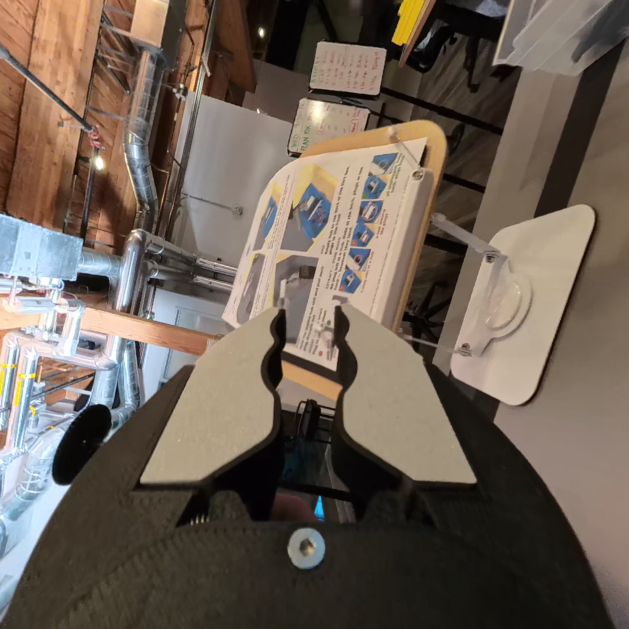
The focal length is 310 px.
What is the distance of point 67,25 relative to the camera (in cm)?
247.4

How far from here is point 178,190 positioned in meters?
4.257

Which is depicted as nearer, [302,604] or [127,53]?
[302,604]

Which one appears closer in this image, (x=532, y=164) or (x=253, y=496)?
(x=253, y=496)

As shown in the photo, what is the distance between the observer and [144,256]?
9.932 ft

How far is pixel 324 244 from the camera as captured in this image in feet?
1.372

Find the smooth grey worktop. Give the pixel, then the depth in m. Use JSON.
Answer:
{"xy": [616, 464], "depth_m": 0.235}

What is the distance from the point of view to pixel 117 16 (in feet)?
10.157

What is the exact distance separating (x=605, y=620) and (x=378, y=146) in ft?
1.404

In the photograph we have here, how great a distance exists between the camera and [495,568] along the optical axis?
0.147ft

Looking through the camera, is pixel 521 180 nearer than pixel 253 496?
No

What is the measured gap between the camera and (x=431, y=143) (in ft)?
1.161

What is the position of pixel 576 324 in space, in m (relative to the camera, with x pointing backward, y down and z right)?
(-0.305, 0.010, 0.255)

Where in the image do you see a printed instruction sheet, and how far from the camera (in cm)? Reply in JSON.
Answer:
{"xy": [323, 230], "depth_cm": 42.3}

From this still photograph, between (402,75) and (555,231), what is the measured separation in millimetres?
5895

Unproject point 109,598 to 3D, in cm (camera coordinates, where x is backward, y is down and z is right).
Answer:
(-4.0, 4.0, -2.9)

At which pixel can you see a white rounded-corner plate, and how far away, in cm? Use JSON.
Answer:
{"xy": [537, 325], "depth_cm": 34.5}

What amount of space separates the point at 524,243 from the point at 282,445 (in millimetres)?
444

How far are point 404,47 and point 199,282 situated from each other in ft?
10.908

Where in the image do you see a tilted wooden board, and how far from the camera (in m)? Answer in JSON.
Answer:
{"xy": [432, 190], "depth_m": 0.347}

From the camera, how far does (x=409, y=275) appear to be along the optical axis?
344 mm
